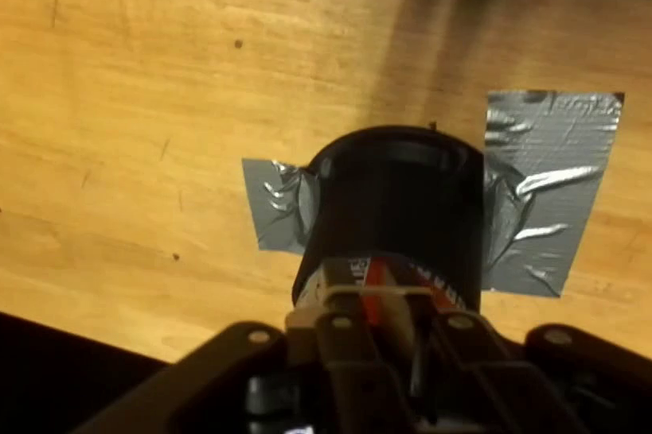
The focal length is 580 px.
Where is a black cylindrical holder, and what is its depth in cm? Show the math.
Pixel: (398, 173)
Edges: (318, 212), (482, 221)
Span in pixels = sqrt((482 - 318)^2 + (221 - 212)^2) = 164 px
Actual span: about 7.3 cm
Distance from the camera = focal length * actual span / span in pixels = 580 * 7.3 / 164 = 25.8 cm
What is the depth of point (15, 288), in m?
0.48
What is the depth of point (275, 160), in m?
0.30
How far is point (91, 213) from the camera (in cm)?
37.9
